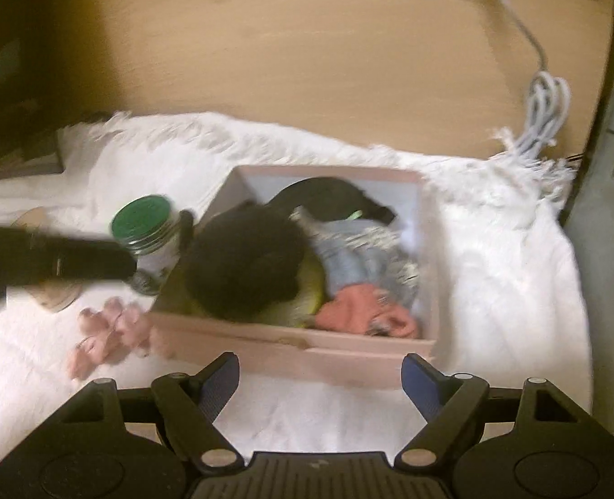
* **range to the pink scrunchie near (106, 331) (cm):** 25.5
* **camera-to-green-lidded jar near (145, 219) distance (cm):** 27.4
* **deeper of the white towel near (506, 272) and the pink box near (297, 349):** white towel
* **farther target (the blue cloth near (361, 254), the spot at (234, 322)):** blue cloth near (361, 254)
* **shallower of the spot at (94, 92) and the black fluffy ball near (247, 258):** black fluffy ball near (247, 258)
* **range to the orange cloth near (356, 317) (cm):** 21.3
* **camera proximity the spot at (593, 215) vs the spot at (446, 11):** spot at (593, 215)
